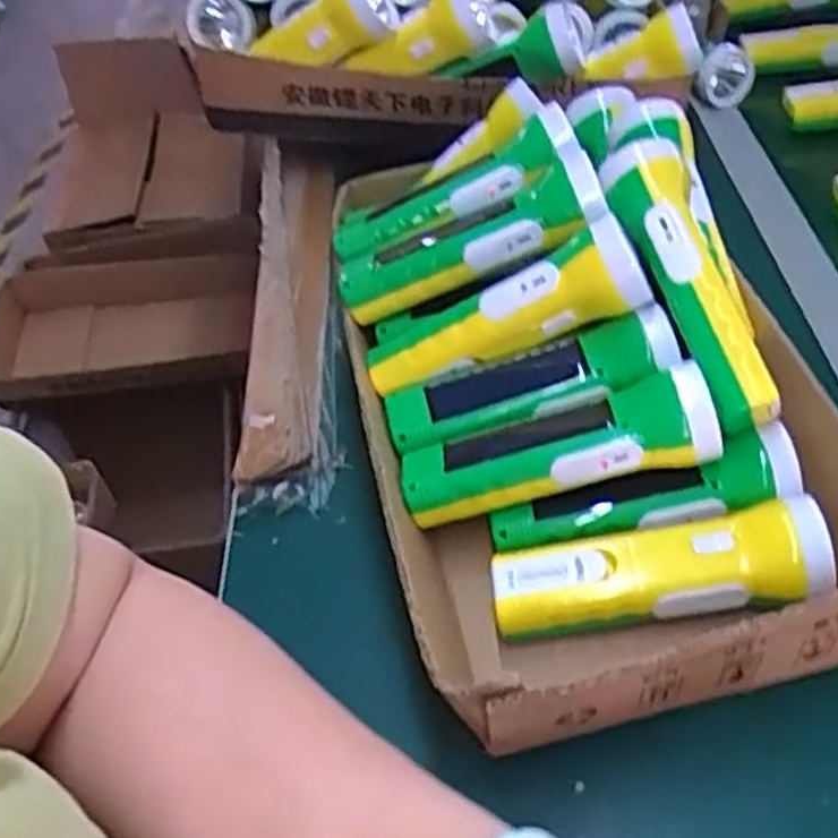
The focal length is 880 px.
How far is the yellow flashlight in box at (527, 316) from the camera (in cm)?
50.2
